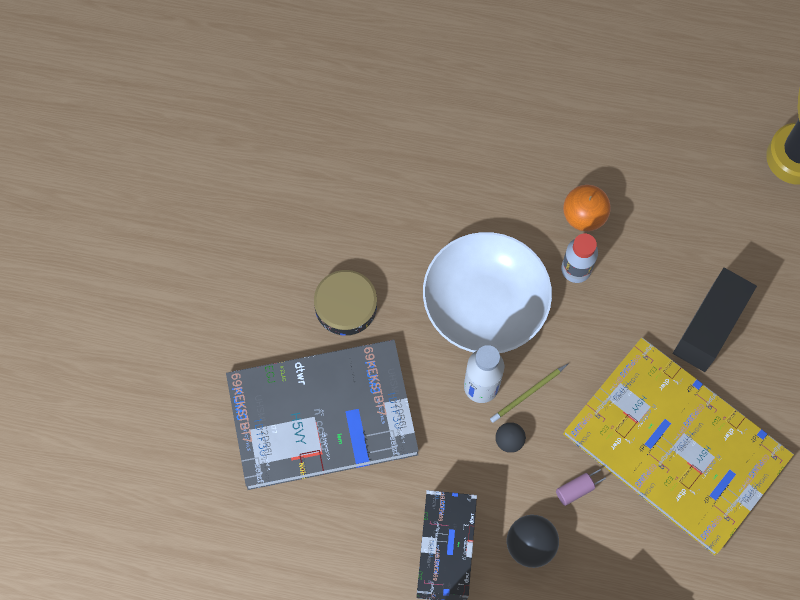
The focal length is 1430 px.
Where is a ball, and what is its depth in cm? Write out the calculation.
Location: (532, 541)
Edge pixels: (533, 515), (533, 567)
Size in the image = 567 - 515 = 52 px
True size ~ 6.5 cm
Depth = focal length * true size / size in the image = 1430 * 6.5 / 52 = 178.8 cm
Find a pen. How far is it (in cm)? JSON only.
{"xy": [527, 394], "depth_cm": 191.4}
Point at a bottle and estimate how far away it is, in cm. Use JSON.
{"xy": [580, 258], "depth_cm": 190.1}
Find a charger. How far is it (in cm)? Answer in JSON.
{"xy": [576, 488], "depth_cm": 185.4}
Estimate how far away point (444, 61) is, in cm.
208.2
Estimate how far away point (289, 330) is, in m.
1.949
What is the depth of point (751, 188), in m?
2.019
